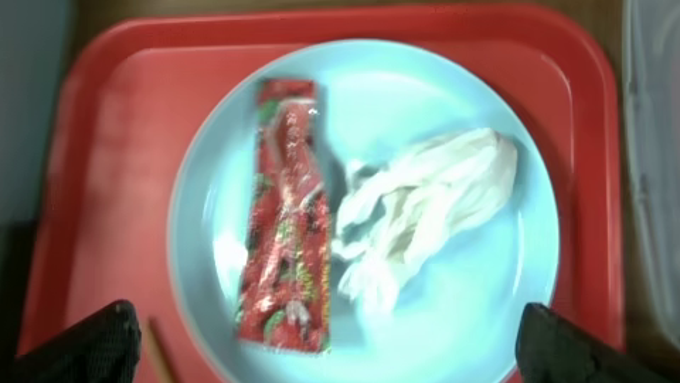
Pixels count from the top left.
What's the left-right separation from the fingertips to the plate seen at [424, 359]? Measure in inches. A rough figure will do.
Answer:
2 inches to the right
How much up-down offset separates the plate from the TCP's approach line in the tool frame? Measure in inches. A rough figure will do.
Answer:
4 inches down
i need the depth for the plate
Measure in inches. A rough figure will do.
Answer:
8 inches
